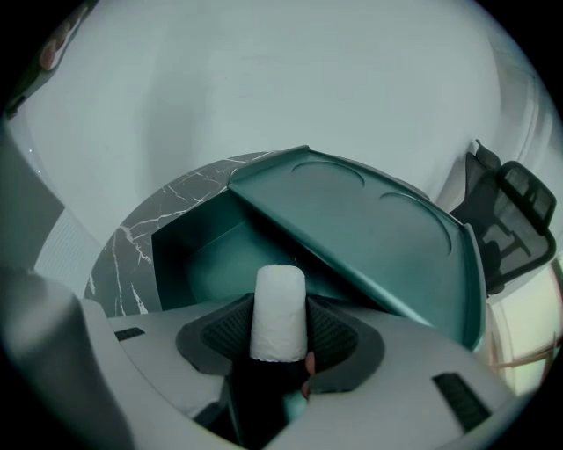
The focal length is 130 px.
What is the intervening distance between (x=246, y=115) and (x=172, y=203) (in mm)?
430

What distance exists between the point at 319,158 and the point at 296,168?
0.042 m

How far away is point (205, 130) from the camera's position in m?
0.428

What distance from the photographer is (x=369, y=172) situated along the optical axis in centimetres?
13.1

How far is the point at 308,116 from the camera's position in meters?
0.430

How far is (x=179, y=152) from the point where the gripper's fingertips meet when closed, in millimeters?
712

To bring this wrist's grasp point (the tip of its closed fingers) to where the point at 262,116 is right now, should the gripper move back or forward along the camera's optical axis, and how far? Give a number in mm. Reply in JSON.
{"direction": "forward", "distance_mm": 316}

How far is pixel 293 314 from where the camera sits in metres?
0.081

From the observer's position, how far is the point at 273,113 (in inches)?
16.44

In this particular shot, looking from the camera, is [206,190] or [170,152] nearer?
[206,190]

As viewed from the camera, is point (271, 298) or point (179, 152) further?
point (179, 152)

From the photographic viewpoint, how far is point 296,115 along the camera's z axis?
42.7 cm

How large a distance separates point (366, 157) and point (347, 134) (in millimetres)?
171

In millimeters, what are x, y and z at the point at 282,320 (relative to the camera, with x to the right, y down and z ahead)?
(0, 64, 78)

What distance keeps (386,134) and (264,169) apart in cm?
73.0

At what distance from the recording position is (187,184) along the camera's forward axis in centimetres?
29.0

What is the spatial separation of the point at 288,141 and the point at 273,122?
0.331 ft

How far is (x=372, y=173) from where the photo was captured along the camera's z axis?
129 mm

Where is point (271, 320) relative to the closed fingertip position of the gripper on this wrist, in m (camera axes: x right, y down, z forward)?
(-0.001, 0.011, -0.028)

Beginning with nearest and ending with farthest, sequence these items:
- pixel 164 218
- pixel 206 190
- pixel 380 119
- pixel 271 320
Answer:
pixel 271 320, pixel 164 218, pixel 206 190, pixel 380 119

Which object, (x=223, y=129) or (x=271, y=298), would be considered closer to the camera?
(x=271, y=298)

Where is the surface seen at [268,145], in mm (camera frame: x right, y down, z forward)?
(-59, -344, 511)

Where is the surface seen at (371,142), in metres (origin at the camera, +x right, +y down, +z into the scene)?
(0.434, -0.405, 0.508)

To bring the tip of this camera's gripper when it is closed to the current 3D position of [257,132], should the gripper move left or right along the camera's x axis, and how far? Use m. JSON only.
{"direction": "left", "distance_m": 0.096}

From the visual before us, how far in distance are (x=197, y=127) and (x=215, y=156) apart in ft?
0.478

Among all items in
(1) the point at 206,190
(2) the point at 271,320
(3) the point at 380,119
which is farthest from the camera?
(3) the point at 380,119

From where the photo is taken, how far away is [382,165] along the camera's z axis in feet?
1.962
